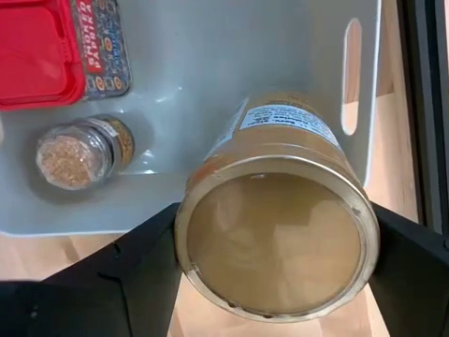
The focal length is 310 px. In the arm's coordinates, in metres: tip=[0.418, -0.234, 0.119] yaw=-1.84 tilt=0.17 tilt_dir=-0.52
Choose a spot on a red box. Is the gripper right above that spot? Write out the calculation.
Red box: pixel (14, 47)
Where the gripper would land: (275, 217)
Offset right in the image ≈ -0.103 m
Offset up in the image ≈ 0.062 m
Image right, in the arm's axes = (cos(yaw), sin(yaw)) = (cos(-1.84), sin(-1.84)) = (-0.266, -0.964)
Image up, in the arm's axes = (-sin(yaw), cos(yaw)) = (0.964, -0.266)
Move = offset right · image right + offset up · image up = -0.103 · (-0.266, -0.964) + 0.062 · (0.964, -0.266) = (0.087, 0.083) m
New position = tip + move = (0.418, -0.234) + (0.087, 0.083) = (0.505, -0.151) m
Length of the move = √(0.087² + 0.083²) = 0.120 m
Lined up (within 0.02 m)? 0.120 ≥ 0.02, so no
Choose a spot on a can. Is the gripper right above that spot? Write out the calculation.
Can: pixel (276, 220)
Where the gripper would land: (275, 217)
Offset right in the image ≈ -0.002 m
Offset up in the image ≈ 0.009 m
Image right, in the arm's axes = (cos(yaw), sin(yaw)) = (cos(-1.84), sin(-1.84)) = (-0.266, -0.964)
Image up, in the arm's axes = (-sin(yaw), cos(yaw)) = (0.964, -0.266)
Move = offset right · image right + offset up · image up = -0.002 · (-0.266, -0.964) + 0.009 · (0.964, -0.266) = (0.009, 0.000) m
New position = tip + move = (0.418, -0.234) + (0.009, 0.000) = (0.427, -0.234) m
Length of the move = √(0.009² + 0.000²) = 0.009 m
Lined up (within 0.02 m)? 0.009 < 0.02, so yes
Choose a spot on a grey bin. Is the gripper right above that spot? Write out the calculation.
Grey bin: pixel (229, 56)
Where the gripper would land: (275, 217)
Offset right in the image ≈ -0.017 m
Offset up in the image ≈ 0.072 m
Image right, in the arm's axes = (cos(yaw), sin(yaw)) = (cos(-1.84), sin(-1.84)) = (-0.266, -0.964)
Image up, in the arm's axes = (-sin(yaw), cos(yaw)) = (0.964, -0.266)
Move = offset right · image right + offset up · image up = -0.017 · (-0.266, -0.964) + 0.072 · (0.964, -0.266) = (0.074, -0.003) m
New position = tip + move = (0.418, -0.234) + (0.074, -0.003) = (0.492, -0.237) m
Length of the move = √(0.074² + (-0.003)²) = 0.074 m
Lined up (within 0.02 m)? 0.074 ≥ 0.02, so no
